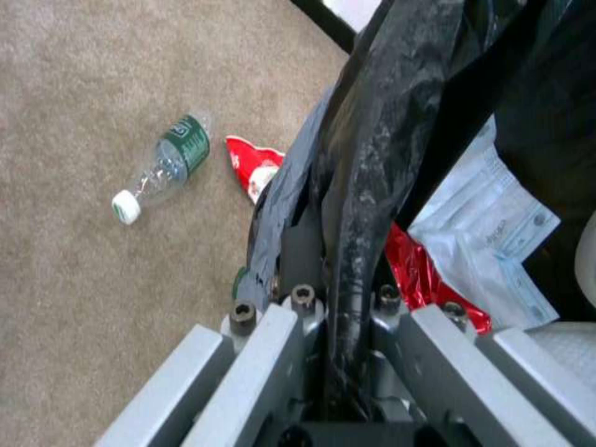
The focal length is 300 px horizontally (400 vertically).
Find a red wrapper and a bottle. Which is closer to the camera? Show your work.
Red wrapper: pixel (254, 170), depth: about 52.3 cm
Bottle: pixel (164, 168), depth: about 42.9 cm
Comparison: 42.9 < 52.3
Closer to the camera: bottle
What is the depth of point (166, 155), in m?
0.43
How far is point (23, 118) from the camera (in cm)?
38.6
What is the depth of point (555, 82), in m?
0.18
